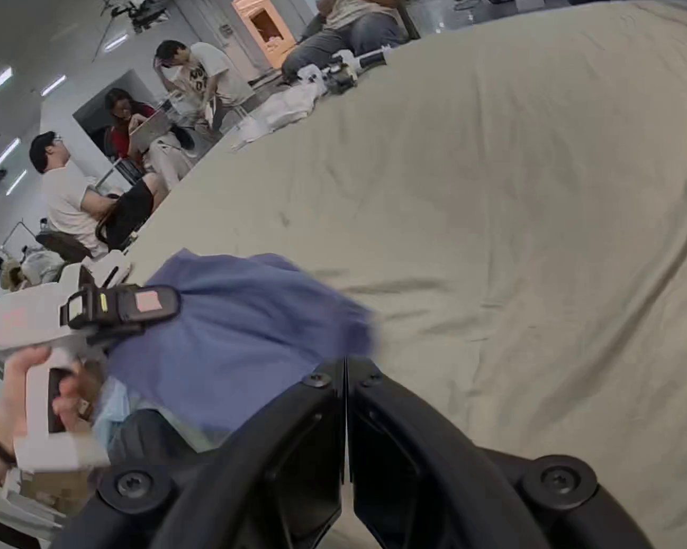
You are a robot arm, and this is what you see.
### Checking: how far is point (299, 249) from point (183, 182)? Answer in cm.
92.5 centimeters

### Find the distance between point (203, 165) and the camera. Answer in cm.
104.0 centimeters

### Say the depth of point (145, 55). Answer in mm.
4932 millimeters

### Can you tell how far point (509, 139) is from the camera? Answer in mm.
313 millimeters

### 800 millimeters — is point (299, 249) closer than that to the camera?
yep

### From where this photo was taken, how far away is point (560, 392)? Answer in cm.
16.3 centimeters

